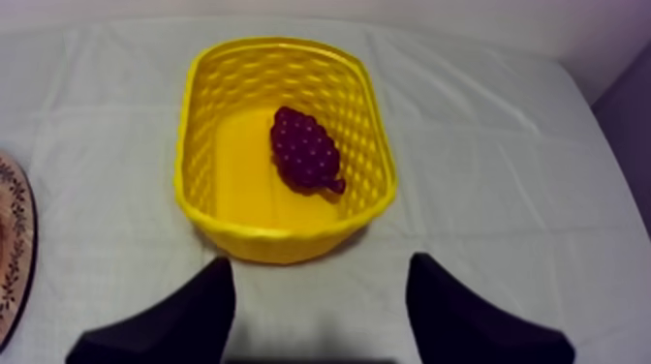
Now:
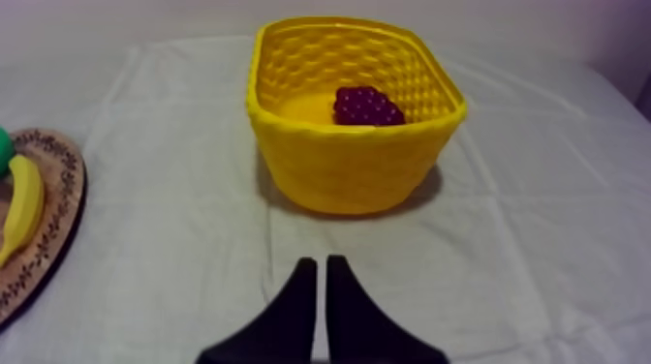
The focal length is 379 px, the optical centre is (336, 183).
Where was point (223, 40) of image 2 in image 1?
[167, 21]
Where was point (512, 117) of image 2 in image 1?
[460, 137]
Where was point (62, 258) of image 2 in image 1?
[26, 300]
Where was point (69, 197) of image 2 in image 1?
[22, 235]
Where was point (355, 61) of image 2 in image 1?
[297, 79]
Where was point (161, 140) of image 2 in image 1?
[102, 163]
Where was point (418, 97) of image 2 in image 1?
[356, 139]
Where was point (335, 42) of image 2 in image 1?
[277, 61]
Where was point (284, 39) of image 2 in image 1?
[221, 62]
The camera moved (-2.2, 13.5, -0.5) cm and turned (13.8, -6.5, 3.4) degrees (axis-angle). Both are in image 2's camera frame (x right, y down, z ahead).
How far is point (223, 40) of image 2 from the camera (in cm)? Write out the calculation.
Same point in image 1: (167, 21)
Lens distortion: too large to triangulate
Depth by eye: about 58.4 cm
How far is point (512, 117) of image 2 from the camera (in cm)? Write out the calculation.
Same point in image 1: (460, 137)
Lens distortion: too large to triangulate
Depth by eye: about 48.0 cm
